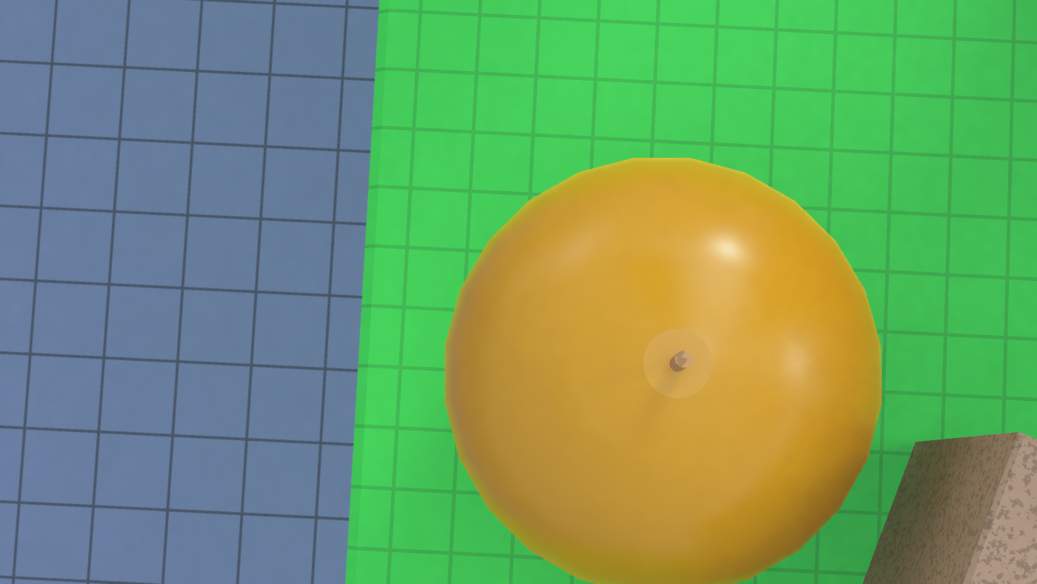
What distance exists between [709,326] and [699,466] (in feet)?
0.07

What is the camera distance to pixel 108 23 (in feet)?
3.59

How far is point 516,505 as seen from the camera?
30.7 cm

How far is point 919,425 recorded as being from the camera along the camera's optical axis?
0.36 m

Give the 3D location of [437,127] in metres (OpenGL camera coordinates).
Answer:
(-0.015, 0.031, -0.363)

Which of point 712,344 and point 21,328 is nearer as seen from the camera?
point 712,344

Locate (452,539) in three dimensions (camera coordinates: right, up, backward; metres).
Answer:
(-0.012, -0.045, -0.355)

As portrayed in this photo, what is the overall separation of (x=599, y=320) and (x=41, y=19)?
33.97 inches

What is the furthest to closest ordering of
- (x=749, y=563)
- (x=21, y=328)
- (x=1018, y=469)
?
(x=21, y=328)
(x=749, y=563)
(x=1018, y=469)

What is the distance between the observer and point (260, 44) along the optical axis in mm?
1093

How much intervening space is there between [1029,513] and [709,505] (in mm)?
47

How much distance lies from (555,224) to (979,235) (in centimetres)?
9.7

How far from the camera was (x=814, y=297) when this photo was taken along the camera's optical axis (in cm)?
30.0

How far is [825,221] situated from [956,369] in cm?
3.6

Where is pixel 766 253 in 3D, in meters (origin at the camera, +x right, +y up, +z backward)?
(0.038, 0.006, -0.299)

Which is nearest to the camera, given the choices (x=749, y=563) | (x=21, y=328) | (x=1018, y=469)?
(x=1018, y=469)

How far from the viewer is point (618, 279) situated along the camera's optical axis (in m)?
0.29

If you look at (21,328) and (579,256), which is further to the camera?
(21,328)

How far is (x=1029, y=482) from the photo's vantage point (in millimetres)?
282

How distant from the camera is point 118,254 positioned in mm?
1082

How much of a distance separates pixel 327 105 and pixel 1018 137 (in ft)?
2.49

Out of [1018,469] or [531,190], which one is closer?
[1018,469]

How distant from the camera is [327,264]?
1.08 metres
